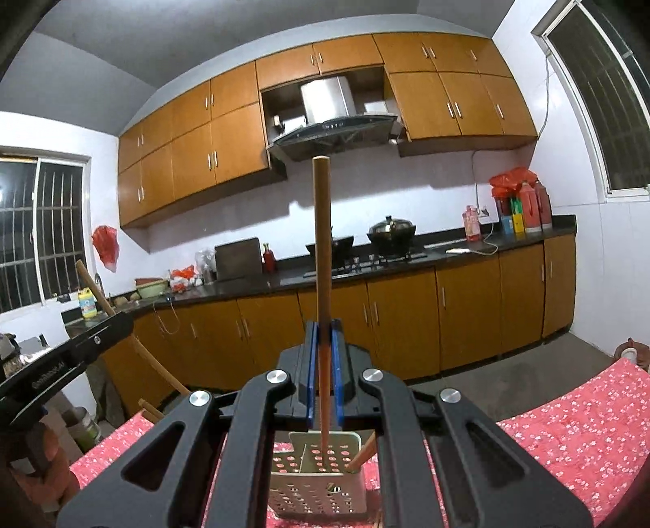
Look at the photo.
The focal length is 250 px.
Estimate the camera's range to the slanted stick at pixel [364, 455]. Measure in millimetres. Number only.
159

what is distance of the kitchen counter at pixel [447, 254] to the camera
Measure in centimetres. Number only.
124.3

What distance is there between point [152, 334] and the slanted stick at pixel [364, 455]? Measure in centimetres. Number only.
180.1

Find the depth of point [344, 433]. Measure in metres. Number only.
0.221

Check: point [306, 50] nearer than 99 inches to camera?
Yes.

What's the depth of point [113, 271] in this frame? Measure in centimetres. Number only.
160.6

